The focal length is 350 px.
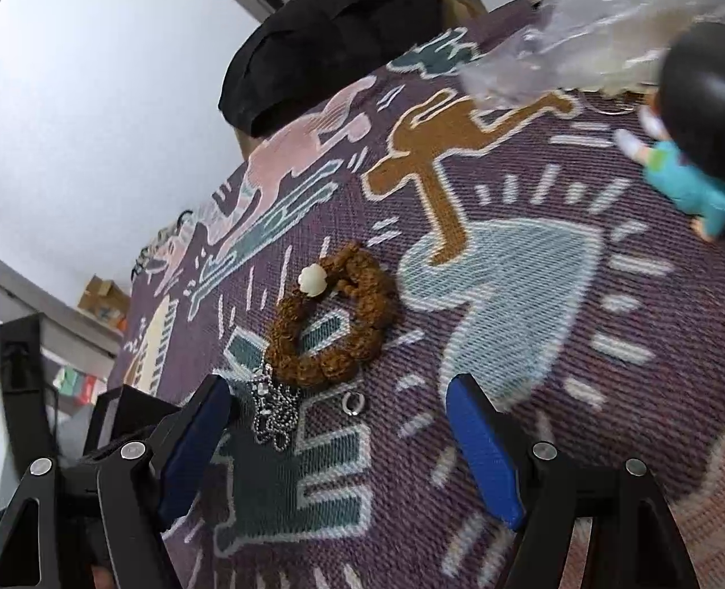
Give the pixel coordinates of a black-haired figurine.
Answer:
(701,136)

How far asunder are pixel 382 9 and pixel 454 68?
251 mm

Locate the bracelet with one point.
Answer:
(371,295)

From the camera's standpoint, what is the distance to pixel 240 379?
9.71 inches

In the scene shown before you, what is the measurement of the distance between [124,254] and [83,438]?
4.263 feet

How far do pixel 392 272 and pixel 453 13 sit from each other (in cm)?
47.1

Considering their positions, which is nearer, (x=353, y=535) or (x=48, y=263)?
(x=353, y=535)

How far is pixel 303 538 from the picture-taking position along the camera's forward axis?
0.480 ft

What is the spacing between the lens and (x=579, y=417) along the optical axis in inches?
4.27

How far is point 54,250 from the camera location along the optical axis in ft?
5.871

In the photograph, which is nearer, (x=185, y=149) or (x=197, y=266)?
(x=197, y=266)

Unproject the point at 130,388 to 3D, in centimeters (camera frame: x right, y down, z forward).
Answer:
(-19.1, 8.0, 23.9)

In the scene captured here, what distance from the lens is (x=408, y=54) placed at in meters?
0.340

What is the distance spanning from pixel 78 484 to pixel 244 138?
0.660m

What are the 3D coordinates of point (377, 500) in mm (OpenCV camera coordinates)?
(8, 93, 140)

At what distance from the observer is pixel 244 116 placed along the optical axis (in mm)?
539

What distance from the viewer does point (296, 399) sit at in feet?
0.658

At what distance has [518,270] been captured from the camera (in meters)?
0.158

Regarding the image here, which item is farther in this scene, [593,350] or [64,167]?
[64,167]
